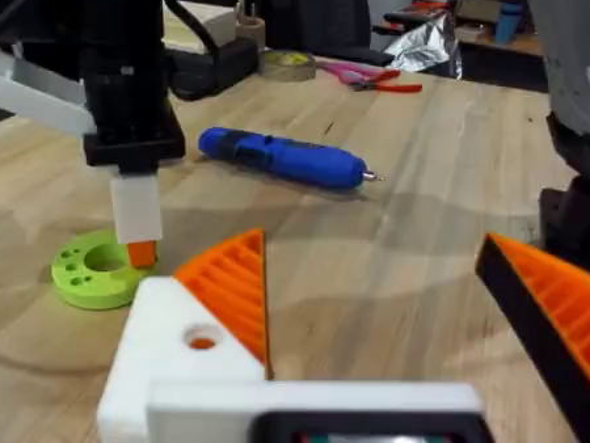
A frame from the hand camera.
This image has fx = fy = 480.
How long is the screwdriver in reality in inches?

At full length, the screwdriver measures close to 8.6 in.

Across, is the screwdriver bigger than 3.6 in? (Y/N)

N.

The green disc and the screwdriver: which of them is farther from the lens?

Of the green disc and the screwdriver, the more remote from the camera is the screwdriver.

Say how far the screwdriver at x=285, y=157 is from the green disc at x=97, y=269. Give it in inches.

The Euclidean distance from the screwdriver to the green disc measures 9.4 in.

